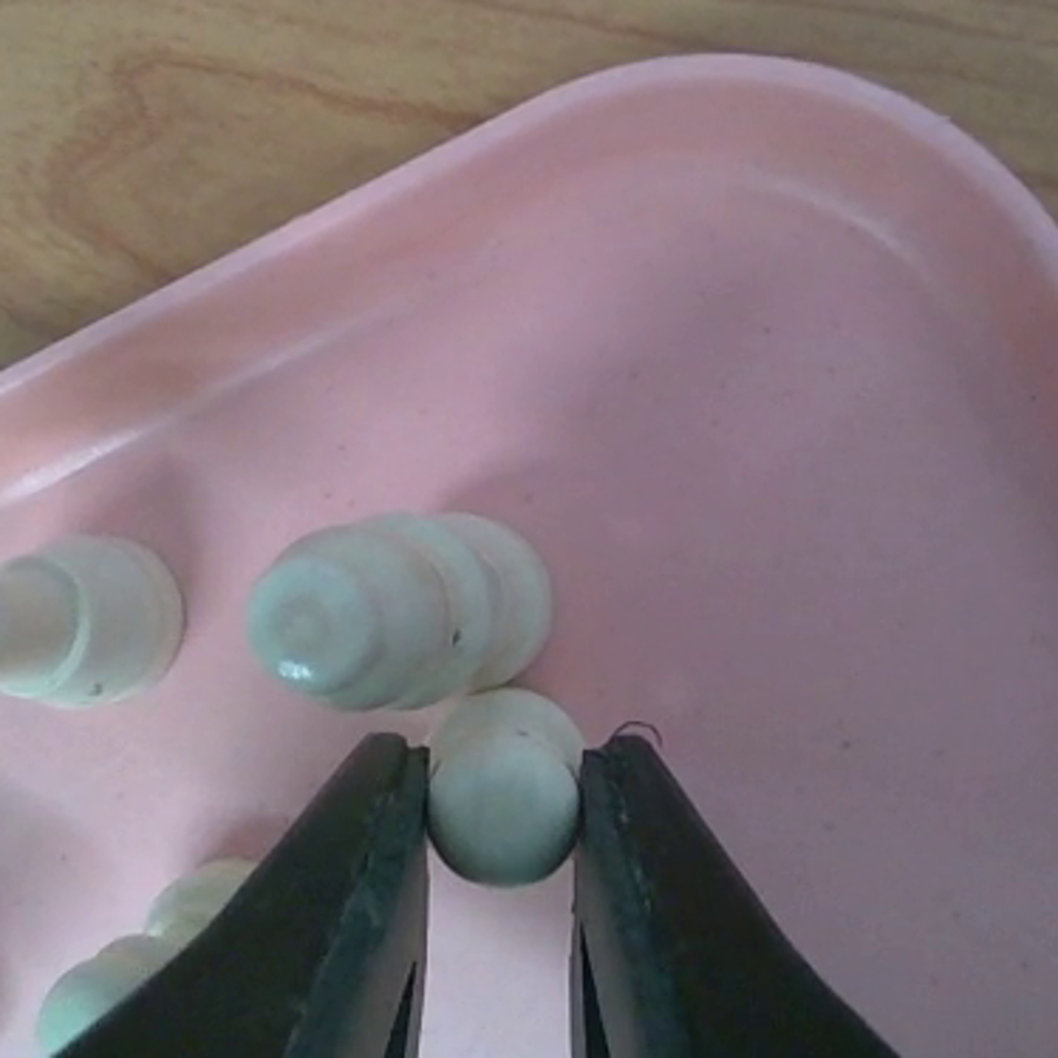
Taking depth into account, the small cream pawn at [507, 748] and the pink tray at [719, 323] are 45mm apart.
Of the small cream pawn at [507, 748] and the pink tray at [719, 323], the one with the larger depth is the pink tray.
Measured across, the small cream pawn at [507, 748] comes to 11mm.
